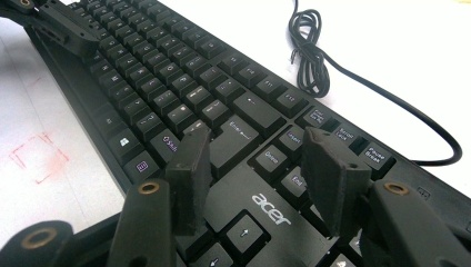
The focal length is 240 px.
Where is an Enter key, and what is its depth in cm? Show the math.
Location: (236, 136)
Endpoints: (220, 135), (241, 159)
Size in pixels = sqrt((241 - 220)^2 + (159 - 135)^2) = 32 px
Physical size ≈ 2.0 cm
Depth = focal length * physical size / size in pixels = 240 * 2.0 / 32 = 15.0 cm
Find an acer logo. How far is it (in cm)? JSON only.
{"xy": [271, 209], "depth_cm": 12.4}
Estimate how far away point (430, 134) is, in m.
0.162
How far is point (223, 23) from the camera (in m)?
0.259
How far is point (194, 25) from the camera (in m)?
0.227
